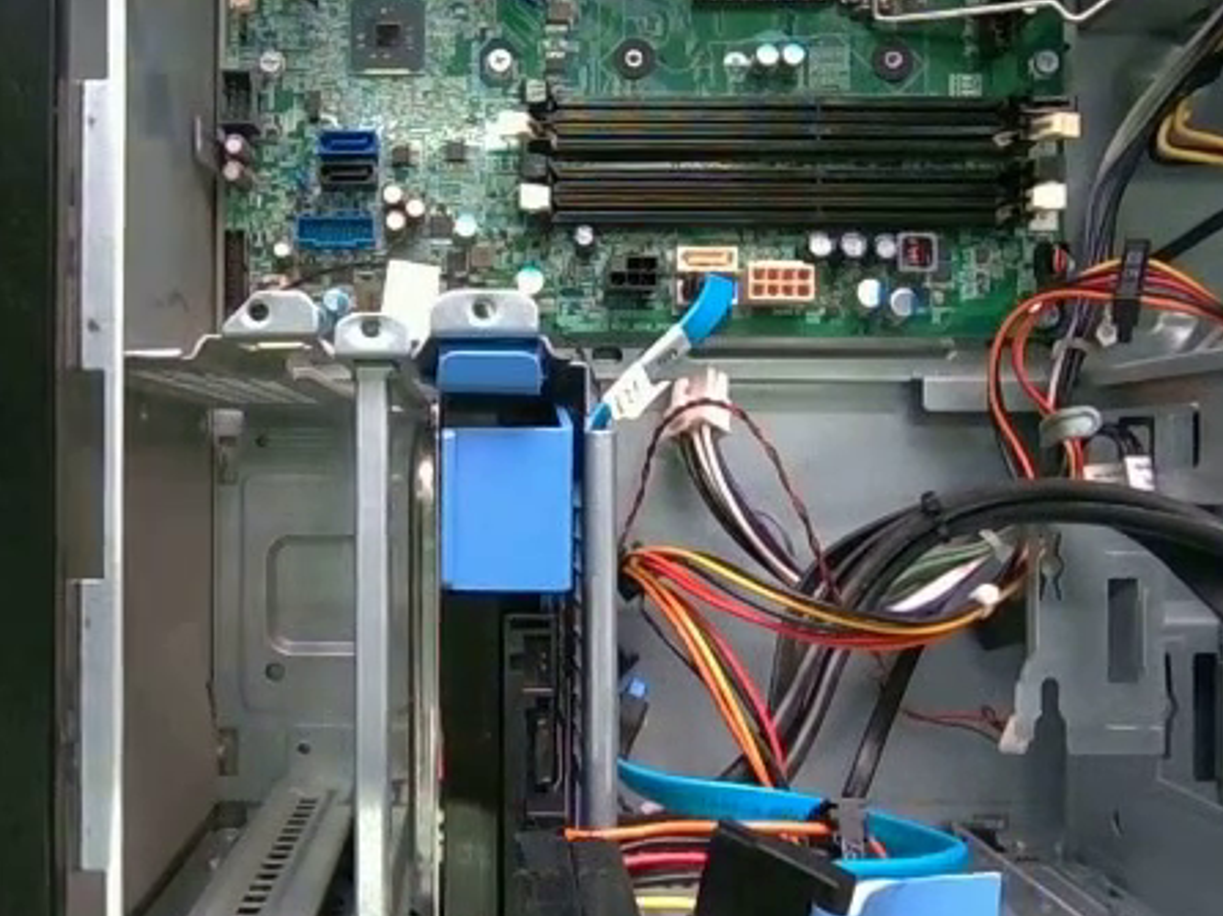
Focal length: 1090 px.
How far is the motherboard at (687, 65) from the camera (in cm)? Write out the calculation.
Physical size ~ 24.4 cm
Endpoints: (226, 65), (1062, 65)
Size in pixels = 1062 - 226 = 836 px
Distance = focal length * physical size / size in pixels = 1090 * 24.4 / 836 = 31.8 cm
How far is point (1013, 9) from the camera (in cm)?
30.1
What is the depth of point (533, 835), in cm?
16.9
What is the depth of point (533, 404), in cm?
18.0
